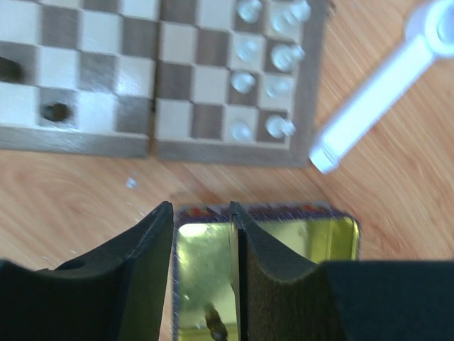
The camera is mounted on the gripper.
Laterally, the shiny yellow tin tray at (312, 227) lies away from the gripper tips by 4 in to the right.
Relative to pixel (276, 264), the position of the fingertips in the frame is higher.
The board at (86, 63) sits 7 in from the gripper's fingertips.
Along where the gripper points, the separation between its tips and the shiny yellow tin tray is 3 in.
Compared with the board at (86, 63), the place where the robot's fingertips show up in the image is lower.
